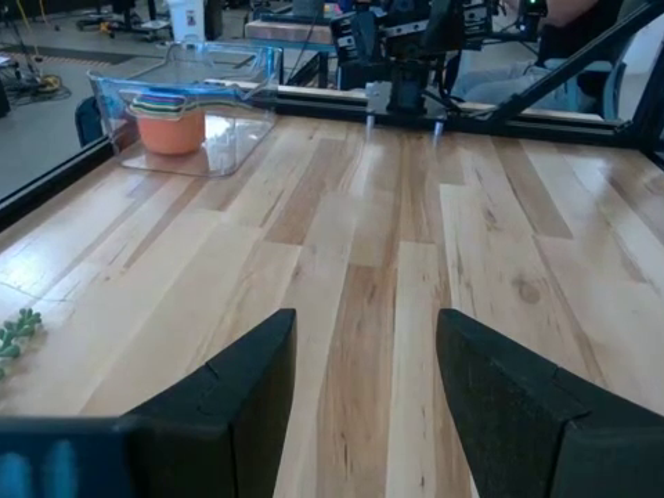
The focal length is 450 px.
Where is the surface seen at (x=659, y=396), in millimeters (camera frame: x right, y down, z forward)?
(212, 96, 287)

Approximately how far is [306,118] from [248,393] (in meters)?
0.707

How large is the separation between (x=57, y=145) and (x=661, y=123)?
2.953m

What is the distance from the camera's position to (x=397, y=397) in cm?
27.7

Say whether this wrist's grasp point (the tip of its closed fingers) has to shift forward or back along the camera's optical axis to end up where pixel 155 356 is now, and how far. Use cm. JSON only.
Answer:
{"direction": "forward", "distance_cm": 18.7}

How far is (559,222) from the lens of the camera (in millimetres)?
481

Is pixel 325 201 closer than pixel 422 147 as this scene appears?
Yes

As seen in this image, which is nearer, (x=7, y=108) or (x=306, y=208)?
(x=306, y=208)

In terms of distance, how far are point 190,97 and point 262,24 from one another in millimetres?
1306

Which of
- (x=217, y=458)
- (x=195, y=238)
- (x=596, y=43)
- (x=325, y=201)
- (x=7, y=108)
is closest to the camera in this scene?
(x=217, y=458)

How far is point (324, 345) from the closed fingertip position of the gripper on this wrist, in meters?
0.208

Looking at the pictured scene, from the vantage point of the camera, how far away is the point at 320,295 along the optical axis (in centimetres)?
35.7

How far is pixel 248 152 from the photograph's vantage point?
598 millimetres

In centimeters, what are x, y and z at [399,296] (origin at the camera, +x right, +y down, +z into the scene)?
(5.4, 3.8, 36.0)

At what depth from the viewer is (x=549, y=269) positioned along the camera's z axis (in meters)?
0.403

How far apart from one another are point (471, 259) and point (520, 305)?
0.220 ft

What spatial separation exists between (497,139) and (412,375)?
1.701ft

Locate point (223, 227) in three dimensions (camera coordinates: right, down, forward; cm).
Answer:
(-10.5, -2.1, 43.5)

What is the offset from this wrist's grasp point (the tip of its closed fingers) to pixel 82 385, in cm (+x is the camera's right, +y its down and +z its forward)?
(-16.4, 6.4, 16.4)

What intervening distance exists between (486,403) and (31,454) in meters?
0.070

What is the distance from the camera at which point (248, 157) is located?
1.922 feet

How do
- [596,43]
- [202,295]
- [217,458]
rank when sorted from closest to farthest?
1. [217,458]
2. [202,295]
3. [596,43]

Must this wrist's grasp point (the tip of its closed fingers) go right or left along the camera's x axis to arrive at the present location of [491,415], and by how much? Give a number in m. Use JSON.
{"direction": "right", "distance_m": 0.018}

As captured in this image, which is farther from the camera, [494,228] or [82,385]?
[494,228]

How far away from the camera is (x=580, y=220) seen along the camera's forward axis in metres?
0.487

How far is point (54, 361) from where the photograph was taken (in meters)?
0.287

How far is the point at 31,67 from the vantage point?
3.497m
